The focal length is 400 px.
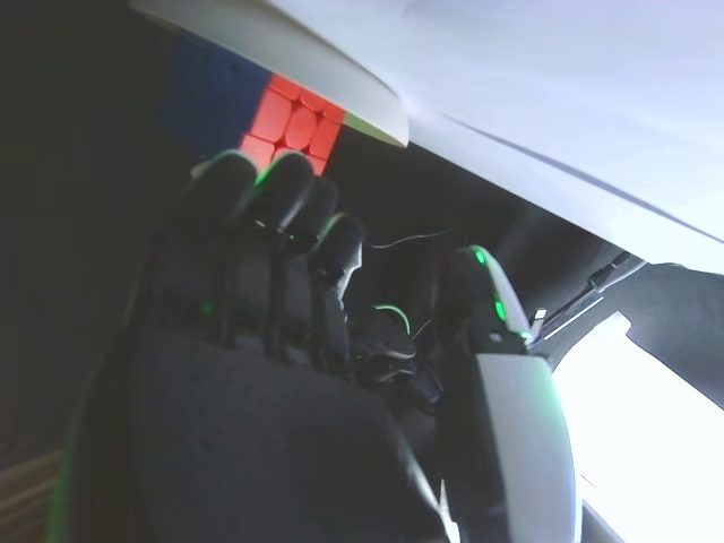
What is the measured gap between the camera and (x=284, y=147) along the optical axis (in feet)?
0.862

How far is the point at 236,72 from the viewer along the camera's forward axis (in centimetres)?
22.6

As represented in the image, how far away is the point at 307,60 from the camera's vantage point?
18.2 centimetres
